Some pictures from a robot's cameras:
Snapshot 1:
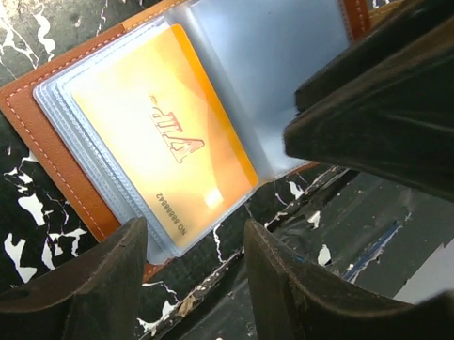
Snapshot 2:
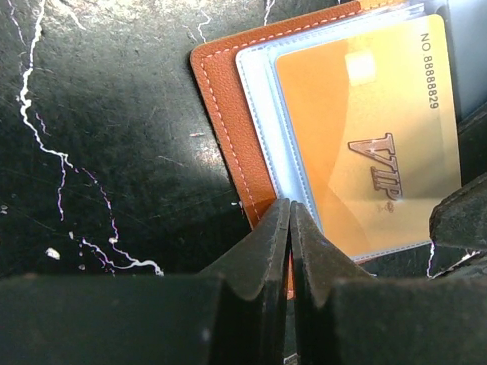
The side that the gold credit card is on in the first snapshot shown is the left.
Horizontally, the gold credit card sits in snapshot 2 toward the right.
